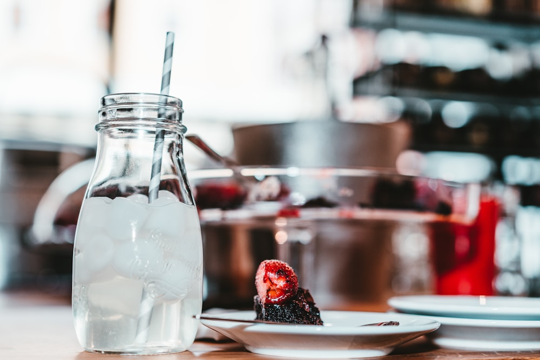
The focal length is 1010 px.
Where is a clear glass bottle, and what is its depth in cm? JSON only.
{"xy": [136, 236], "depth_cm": 55.3}
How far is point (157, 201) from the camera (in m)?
0.56
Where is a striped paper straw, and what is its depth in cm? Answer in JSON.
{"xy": [154, 187], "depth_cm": 56.1}
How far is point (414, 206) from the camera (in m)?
0.82
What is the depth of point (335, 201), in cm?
78.8
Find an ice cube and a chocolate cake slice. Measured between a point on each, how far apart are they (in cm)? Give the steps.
Ice cube: at (172, 280), depth ~ 55.3 cm
Chocolate cake slice: at (283, 296), depth ~ 58.7 cm
Difference in the image plane ~ 6.3 cm
Depth difference = 58.7 - 55.3 = 3.4 cm
Straight-line distance = sqrt(difference in the image plane**2 + depth difference**2) = sqrt(6.3**2 + 3.4**2) = 7.2 cm
